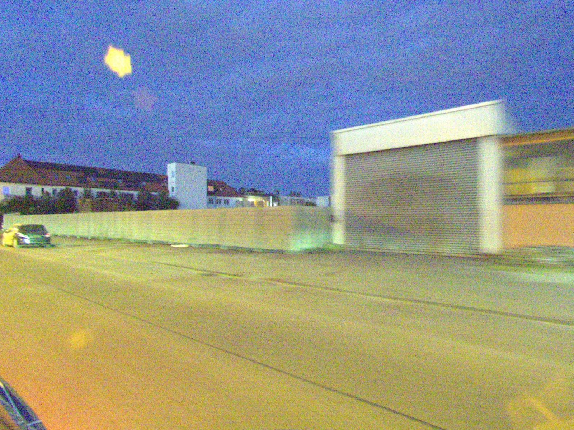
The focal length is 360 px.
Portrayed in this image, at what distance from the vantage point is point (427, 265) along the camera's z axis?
11823 millimetres

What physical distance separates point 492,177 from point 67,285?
45.9 feet

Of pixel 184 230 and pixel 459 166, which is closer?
pixel 459 166

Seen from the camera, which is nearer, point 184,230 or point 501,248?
point 501,248

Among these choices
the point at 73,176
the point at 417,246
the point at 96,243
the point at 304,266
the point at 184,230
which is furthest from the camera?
the point at 73,176

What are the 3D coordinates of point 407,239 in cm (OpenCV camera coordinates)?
(501, 99, 1486)

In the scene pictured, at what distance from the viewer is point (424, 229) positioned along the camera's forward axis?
1440 centimetres

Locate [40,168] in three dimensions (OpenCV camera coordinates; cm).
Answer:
(-4483, -829, 6523)

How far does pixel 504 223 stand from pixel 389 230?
432 cm

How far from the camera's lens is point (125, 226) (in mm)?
25490

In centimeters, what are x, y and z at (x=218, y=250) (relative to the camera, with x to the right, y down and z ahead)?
(-387, 194, 2026)

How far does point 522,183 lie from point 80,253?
20.9 meters

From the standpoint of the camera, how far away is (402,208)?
49.3 ft

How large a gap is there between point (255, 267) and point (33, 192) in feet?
212

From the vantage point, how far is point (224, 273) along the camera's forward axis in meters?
11.7

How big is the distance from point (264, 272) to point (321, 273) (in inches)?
72.7

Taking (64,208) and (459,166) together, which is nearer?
(459,166)

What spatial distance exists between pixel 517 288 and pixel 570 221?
532cm

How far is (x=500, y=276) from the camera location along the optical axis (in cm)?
950

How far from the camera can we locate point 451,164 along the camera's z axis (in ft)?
45.5

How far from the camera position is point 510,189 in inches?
495

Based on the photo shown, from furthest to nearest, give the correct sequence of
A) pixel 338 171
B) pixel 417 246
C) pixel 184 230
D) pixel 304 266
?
pixel 184 230
pixel 338 171
pixel 417 246
pixel 304 266

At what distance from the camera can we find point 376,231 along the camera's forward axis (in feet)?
52.0
